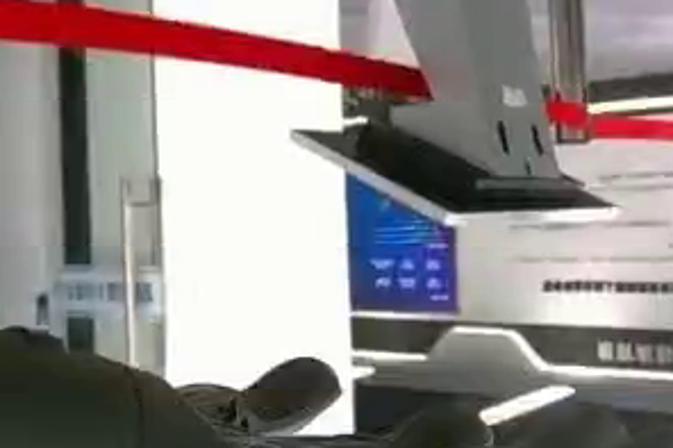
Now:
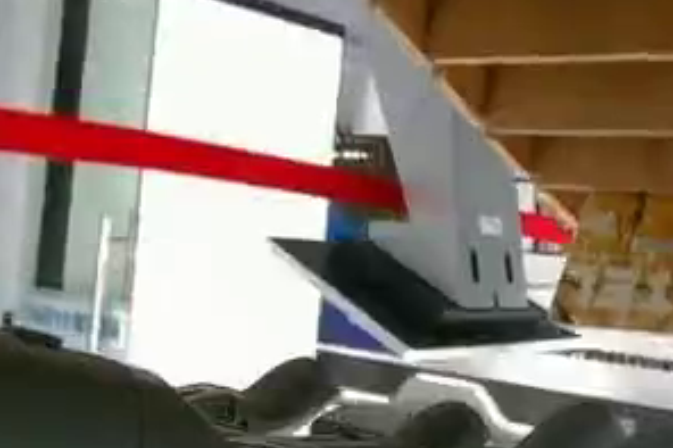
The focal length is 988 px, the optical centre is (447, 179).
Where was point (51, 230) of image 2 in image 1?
[73, 200]
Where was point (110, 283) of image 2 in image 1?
[138, 249]
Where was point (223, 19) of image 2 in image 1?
out of view
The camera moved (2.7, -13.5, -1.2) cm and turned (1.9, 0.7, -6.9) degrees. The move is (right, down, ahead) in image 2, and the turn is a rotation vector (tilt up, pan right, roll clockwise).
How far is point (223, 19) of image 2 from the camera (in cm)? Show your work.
In image 1: out of view, so can't triangulate
Estimated depth: about 354.2 cm
